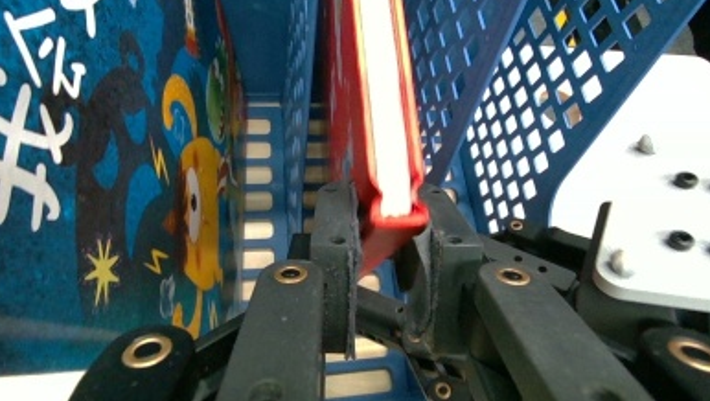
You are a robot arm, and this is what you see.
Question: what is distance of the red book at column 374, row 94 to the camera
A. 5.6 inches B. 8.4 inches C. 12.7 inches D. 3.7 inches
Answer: D

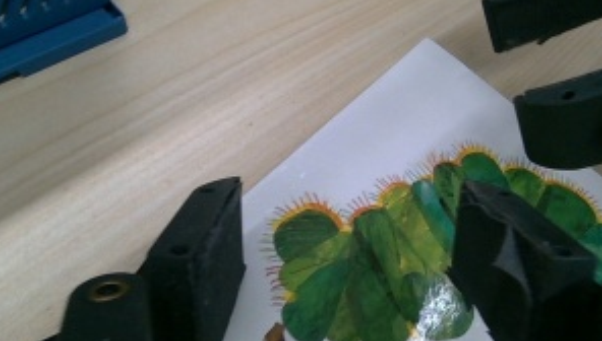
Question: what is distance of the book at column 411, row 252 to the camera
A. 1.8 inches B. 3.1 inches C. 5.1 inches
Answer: C

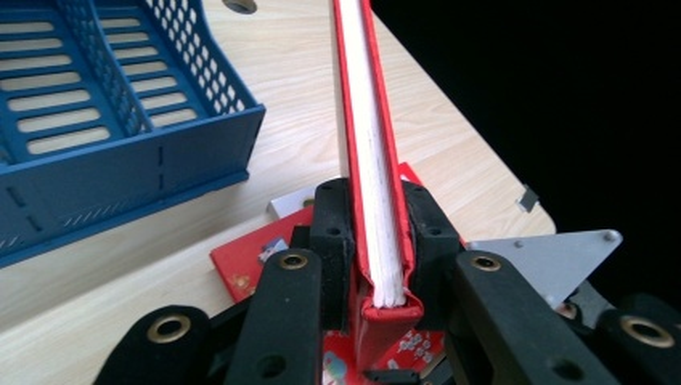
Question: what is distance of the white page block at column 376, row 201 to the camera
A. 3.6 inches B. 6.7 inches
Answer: A

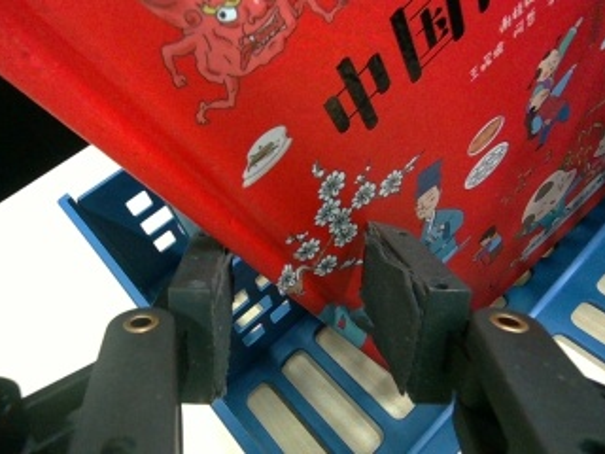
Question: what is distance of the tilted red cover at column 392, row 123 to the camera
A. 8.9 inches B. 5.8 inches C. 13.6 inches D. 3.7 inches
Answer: D

